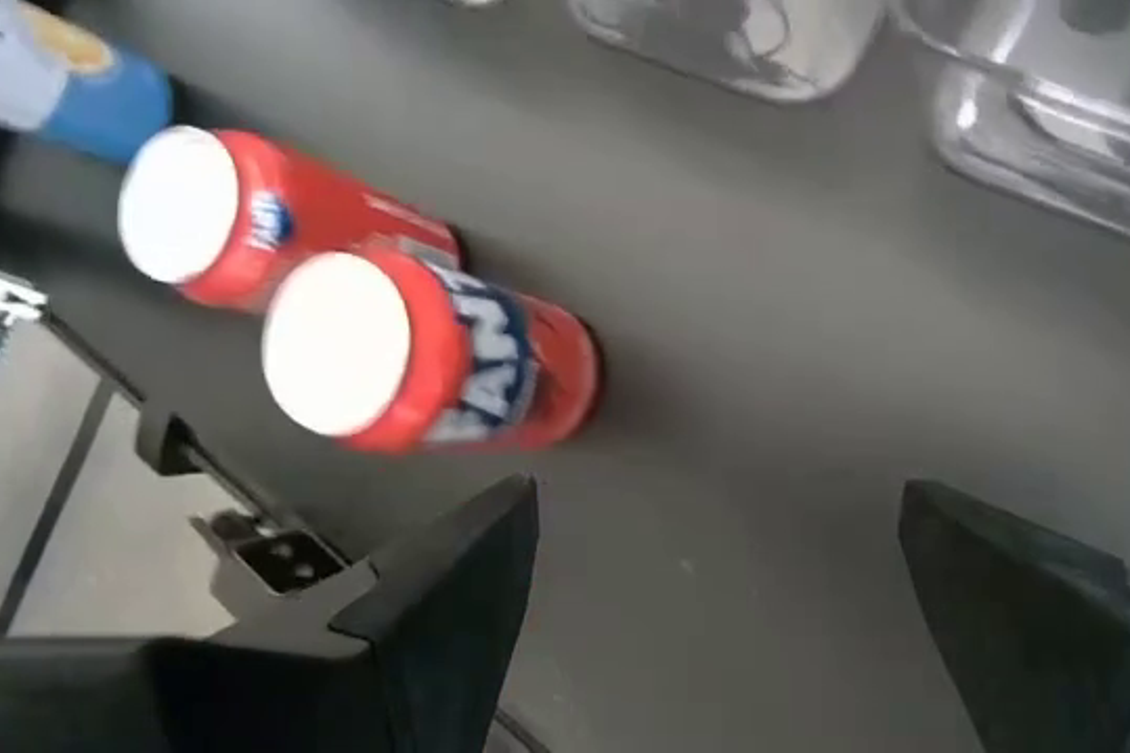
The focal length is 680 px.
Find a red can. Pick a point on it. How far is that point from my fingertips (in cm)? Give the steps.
Where the fingertips would meet: at (720, 496), depth ~ 10.9 cm
Red can: at (237, 206), depth ~ 23.1 cm
Ahead = object depth - fingertip depth = 23.1 - 10.9 = 12.2 cm
Right of the fingertips ~ -15.3 cm
Down from the fingertips ~ -7.8 cm
Straight-line distance = sqrt(ahead**2 + right**2 + down**2) = sqrt(12.2**2 + (-15.3)**2 + (-7.8)**2) = 21.1 cm
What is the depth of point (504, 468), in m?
0.33
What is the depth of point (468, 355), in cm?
21.8
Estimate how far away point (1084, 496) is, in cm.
24.4
